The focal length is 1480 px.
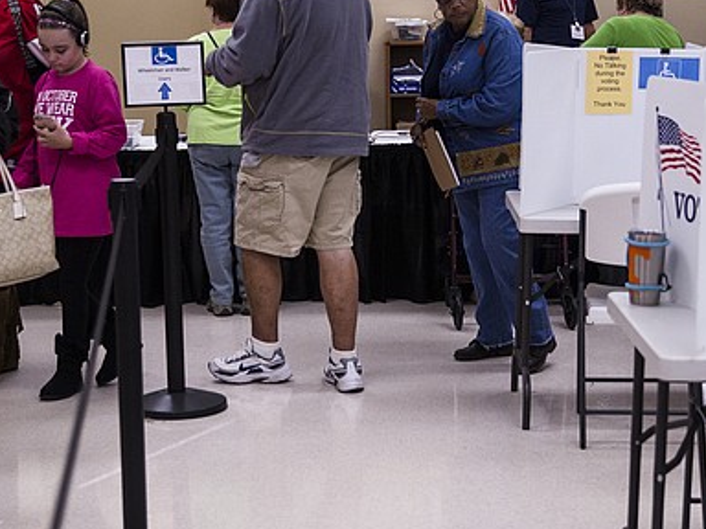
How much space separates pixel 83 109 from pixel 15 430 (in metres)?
1.15

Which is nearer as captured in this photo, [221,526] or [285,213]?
[221,526]

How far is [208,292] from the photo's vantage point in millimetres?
7278

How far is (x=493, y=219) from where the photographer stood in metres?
5.75

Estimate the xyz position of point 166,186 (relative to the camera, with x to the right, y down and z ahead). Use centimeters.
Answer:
(-64, -27, 509)

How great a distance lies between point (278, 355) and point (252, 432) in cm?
72

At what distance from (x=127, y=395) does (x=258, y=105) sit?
6.65ft

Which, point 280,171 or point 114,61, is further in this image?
point 114,61

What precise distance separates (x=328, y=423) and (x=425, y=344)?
1343 mm

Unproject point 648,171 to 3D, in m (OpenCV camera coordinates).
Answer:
(0.70, -0.22, 3.52)

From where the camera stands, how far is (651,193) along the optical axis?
3.49 m

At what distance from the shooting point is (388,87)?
10.0 m

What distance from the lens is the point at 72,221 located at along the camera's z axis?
522 cm

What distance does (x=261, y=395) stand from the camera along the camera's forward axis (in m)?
5.42

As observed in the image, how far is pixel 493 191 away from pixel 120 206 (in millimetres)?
2362

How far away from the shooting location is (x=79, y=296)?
5.36m

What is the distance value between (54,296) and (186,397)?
2223mm

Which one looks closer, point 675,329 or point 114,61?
point 675,329

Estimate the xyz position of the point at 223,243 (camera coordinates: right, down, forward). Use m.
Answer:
(-0.61, -0.10, 6.95)

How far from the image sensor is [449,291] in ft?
22.3

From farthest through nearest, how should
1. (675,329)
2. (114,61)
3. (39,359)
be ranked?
(114,61)
(39,359)
(675,329)

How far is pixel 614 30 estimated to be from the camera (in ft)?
22.9

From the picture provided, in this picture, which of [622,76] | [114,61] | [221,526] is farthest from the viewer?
[114,61]
